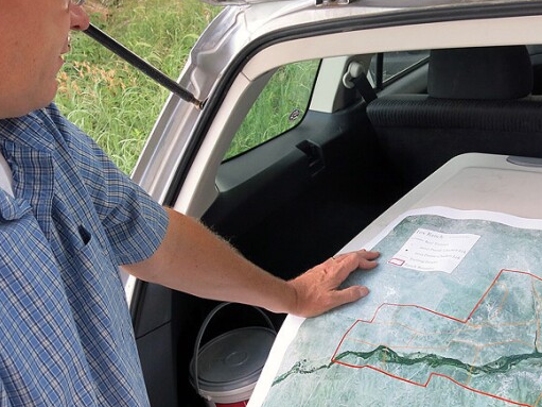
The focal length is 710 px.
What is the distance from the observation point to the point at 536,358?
0.86m

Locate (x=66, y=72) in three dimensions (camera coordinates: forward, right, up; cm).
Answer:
(352, -98, 63)

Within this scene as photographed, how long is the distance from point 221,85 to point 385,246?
47cm

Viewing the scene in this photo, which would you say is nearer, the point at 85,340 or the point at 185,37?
the point at 85,340

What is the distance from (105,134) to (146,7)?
707 millimetres

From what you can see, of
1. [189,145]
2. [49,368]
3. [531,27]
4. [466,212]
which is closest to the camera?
[49,368]

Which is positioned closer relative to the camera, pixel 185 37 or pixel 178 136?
pixel 178 136

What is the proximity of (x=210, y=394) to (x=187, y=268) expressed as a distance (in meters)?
0.42

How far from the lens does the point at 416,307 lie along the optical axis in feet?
3.31

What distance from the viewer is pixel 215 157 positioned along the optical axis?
143 centimetres

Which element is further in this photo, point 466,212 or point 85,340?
point 466,212

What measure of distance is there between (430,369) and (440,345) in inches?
1.5

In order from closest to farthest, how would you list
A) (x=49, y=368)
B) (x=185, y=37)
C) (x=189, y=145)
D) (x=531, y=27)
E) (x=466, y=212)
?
1. (x=49, y=368)
2. (x=531, y=27)
3. (x=466, y=212)
4. (x=189, y=145)
5. (x=185, y=37)

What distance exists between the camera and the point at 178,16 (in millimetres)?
3658

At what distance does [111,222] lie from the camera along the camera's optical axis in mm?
1075

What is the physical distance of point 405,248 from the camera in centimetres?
113

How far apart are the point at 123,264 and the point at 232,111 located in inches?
16.3

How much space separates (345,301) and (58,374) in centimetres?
44

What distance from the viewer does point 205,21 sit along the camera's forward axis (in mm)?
3696

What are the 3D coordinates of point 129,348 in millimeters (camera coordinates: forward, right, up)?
(1017, -196, -202)

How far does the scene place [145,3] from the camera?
3498mm

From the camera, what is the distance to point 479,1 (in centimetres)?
99

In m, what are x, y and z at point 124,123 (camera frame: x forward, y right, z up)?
(3.32, -0.66, 0.36)
